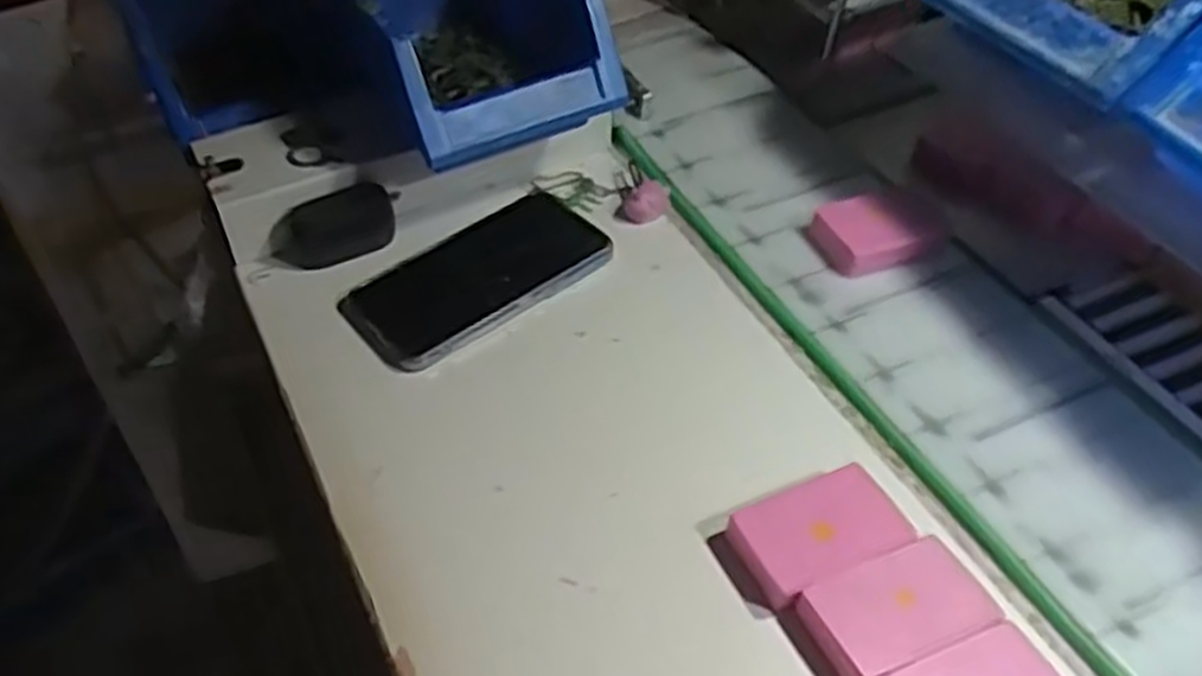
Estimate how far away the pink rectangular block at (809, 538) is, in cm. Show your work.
Edge pixels: (745, 568), (885, 494)
Physical size ≈ 7.1 cm
Size in the image = √((885 − 745)² + (568 − 494)²) = 158 px
Focal length ≈ 940 px
Depth = focal length × physical size ÷ size in the image = 940 × 7.1 ÷ 158 = 42.2 cm
